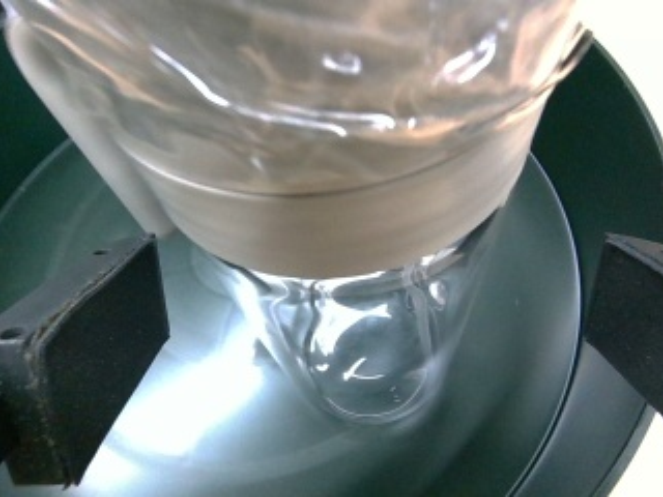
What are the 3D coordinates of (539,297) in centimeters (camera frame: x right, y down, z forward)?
(8.4, 2.0, 17.9)

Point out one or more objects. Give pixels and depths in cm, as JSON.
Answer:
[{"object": "pan floor", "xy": [539, 342], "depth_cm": 17.1}]

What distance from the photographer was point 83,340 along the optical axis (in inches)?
2.77

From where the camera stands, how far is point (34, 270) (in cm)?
21.7

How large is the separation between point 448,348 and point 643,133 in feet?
0.332

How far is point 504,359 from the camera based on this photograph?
0.172 meters

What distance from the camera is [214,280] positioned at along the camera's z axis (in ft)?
0.685

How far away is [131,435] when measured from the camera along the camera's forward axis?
0.180 metres

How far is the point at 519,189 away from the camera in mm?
202

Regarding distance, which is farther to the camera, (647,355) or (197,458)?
(197,458)

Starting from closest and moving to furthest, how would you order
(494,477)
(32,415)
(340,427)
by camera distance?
(32,415) → (494,477) → (340,427)

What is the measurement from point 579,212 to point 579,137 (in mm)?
30

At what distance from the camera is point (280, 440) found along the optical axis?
173 mm

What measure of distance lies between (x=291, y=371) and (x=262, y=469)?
1.47 inches

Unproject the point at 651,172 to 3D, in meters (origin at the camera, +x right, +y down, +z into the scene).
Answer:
(0.098, -0.023, 0.135)

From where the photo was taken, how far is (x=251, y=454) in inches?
6.76

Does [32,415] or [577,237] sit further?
[577,237]
